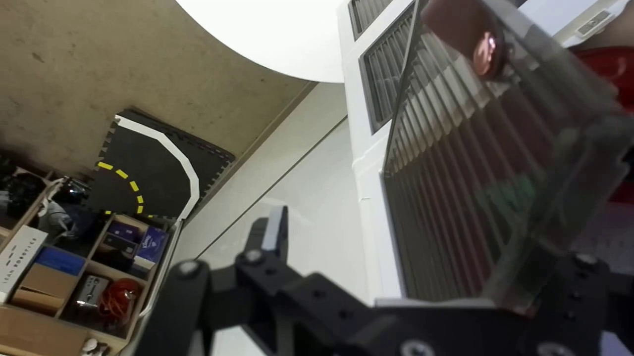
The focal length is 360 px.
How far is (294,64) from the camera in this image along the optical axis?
882 millimetres

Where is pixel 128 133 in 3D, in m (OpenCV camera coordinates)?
(-0.952, -0.228, 1.844)

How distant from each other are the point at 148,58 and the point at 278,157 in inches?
29.32

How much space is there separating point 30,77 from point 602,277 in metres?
2.160

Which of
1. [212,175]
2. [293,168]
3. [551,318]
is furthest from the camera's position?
[212,175]

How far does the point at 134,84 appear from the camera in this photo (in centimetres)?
170.6

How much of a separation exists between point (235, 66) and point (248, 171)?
489 mm

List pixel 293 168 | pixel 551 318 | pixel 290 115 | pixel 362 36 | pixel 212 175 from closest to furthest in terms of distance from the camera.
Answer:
pixel 551 318 → pixel 362 36 → pixel 293 168 → pixel 290 115 → pixel 212 175

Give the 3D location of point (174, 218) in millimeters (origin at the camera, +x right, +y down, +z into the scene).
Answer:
(-895, 257, 2290)

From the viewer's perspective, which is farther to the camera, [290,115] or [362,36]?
[290,115]

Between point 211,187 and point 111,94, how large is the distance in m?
0.695

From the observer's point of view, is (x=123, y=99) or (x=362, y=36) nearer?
(x=362, y=36)

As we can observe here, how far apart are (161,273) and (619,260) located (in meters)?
2.133

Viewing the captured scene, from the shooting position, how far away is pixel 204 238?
178.4 centimetres

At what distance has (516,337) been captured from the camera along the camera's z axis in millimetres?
85

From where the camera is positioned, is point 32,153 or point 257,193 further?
point 32,153

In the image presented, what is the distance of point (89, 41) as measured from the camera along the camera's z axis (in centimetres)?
155.4

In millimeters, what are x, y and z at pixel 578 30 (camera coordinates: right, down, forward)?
(179, -101, 248)

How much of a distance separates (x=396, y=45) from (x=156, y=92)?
61.19 inches

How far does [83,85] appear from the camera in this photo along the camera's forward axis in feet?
5.605

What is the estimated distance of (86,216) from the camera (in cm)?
205.0

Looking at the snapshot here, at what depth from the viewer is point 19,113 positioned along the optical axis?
1817 millimetres

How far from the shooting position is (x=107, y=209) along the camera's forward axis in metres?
2.215
